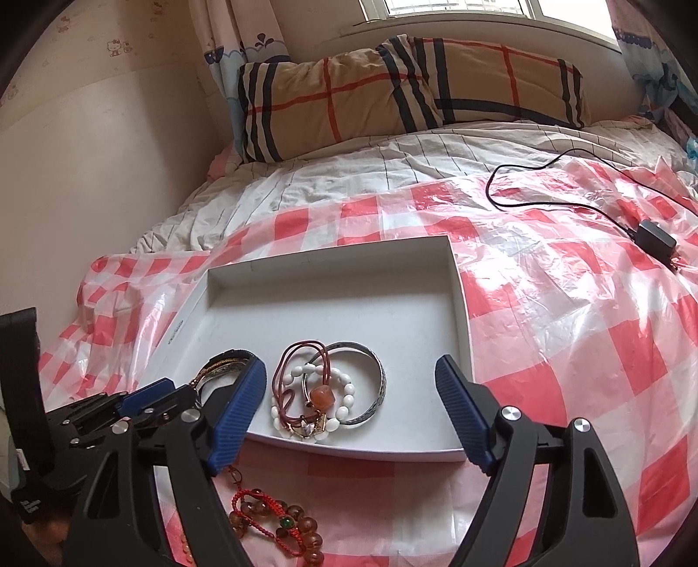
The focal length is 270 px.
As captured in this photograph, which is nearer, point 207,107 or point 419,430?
point 419,430

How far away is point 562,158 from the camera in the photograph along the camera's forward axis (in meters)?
0.351

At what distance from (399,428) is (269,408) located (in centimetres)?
10.1

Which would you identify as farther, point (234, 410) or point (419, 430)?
point (419, 430)

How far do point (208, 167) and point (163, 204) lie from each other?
0.300 meters

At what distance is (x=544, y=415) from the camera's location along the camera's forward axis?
0.118m

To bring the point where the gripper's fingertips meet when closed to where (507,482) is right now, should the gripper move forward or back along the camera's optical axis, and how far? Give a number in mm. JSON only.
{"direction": "back", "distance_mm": 85}

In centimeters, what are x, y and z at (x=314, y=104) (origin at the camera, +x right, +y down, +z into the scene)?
(-10.8, -56.1, 65.0)

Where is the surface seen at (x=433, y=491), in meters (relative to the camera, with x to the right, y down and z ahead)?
(0.049, 0.117, 0.120)

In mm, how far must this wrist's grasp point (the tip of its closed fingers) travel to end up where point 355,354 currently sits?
81

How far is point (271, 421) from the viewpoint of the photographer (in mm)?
181

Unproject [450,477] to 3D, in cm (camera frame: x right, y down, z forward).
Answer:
(5.9, 10.9, 12.4)

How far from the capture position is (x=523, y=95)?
19.85 inches

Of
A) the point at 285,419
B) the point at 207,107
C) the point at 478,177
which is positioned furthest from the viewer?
the point at 207,107

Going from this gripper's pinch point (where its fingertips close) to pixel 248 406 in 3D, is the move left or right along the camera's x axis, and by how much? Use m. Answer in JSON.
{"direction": "left", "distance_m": 0.042}

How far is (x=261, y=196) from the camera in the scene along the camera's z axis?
0.590 meters

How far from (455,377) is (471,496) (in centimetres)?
8.8

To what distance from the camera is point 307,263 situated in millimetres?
278

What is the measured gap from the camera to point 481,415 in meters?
0.073

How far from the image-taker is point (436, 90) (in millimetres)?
602

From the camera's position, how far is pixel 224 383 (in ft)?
0.710

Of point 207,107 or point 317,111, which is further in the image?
point 207,107

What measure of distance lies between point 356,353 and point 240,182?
77.2 cm

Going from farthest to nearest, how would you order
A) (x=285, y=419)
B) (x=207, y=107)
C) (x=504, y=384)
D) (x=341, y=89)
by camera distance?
(x=207, y=107), (x=341, y=89), (x=285, y=419), (x=504, y=384)

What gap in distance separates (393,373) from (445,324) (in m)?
0.059

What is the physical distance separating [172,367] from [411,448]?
10.07 inches

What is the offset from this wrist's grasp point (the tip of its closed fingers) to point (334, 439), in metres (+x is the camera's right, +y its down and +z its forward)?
(-0.012, 0.063, 0.033)
